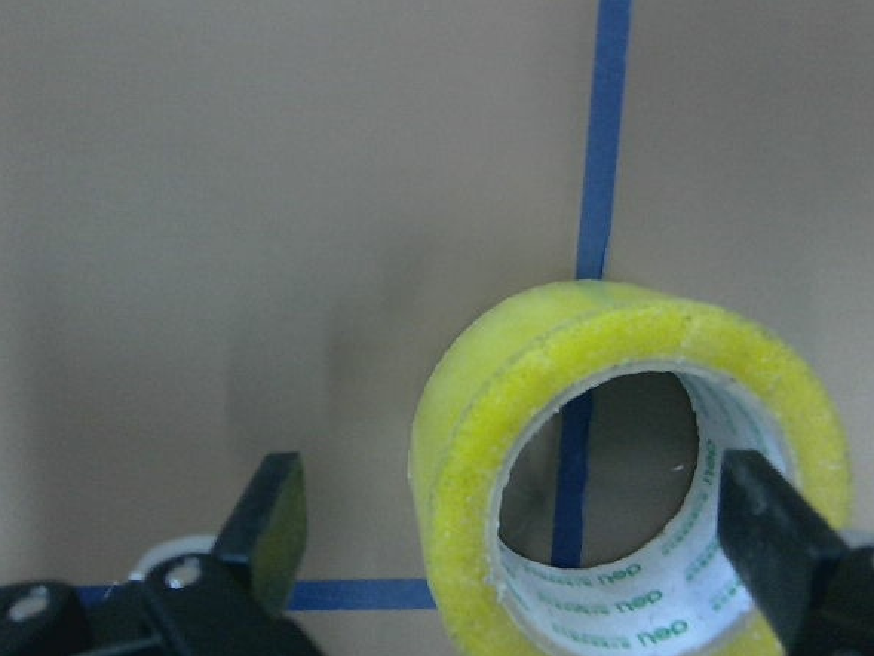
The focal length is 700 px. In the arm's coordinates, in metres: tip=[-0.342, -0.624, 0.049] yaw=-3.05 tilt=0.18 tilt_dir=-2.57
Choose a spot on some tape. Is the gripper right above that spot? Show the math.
Tape: at (671, 603)
Going straight down, the gripper lands at: (507, 467)
Offset right in the image ≈ 0.051 m
Offset up in the image ≈ -0.052 m
Image right, in the arm's axes = (cos(yaw), sin(yaw)) = (cos(-3.05), sin(-3.05)) = (-0.996, -0.091)
Image up, in the arm's axes = (-sin(yaw), cos(yaw)) = (0.091, -0.996)
Move = offset right · image right + offset up · image up = 0.051 · (-0.996, -0.091) + (-0.052) · (0.091, -0.996) = (-0.056, 0.047) m
New position = tip + move = (-0.342, -0.624) + (-0.056, 0.047) = (-0.398, -0.577) m
Length of the move = √((-0.056)² + 0.047²) = 0.073 m
Lined up (within 0.02 m)? 0.073 ≥ 0.02, so no
